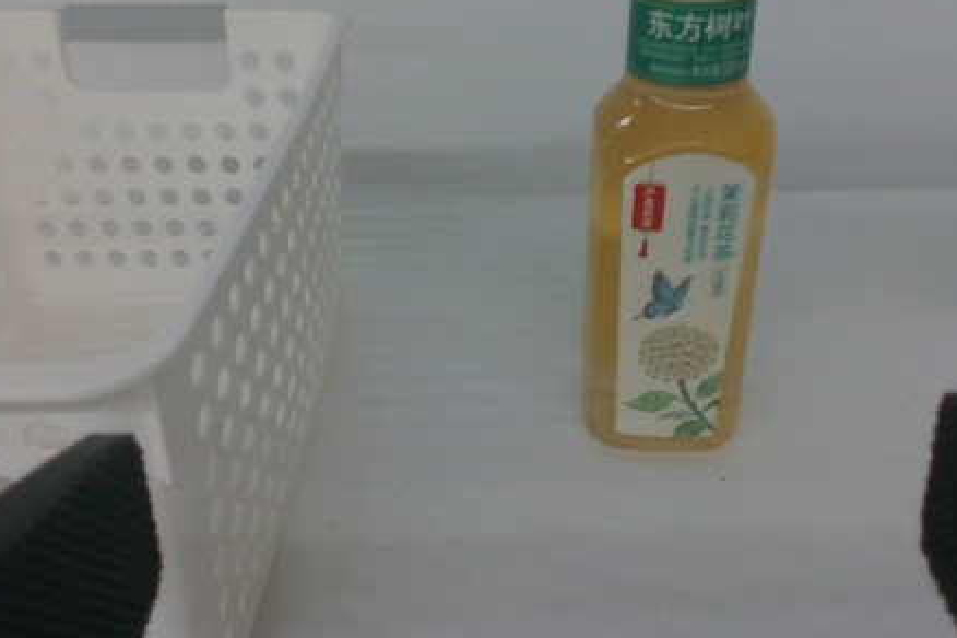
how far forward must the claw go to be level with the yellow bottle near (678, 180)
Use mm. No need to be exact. 201 millimetres
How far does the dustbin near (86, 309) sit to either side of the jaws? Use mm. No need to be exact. 199 millimetres left
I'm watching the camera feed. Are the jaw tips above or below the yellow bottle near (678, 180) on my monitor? below
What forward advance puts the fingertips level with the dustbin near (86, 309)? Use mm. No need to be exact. 330 millimetres
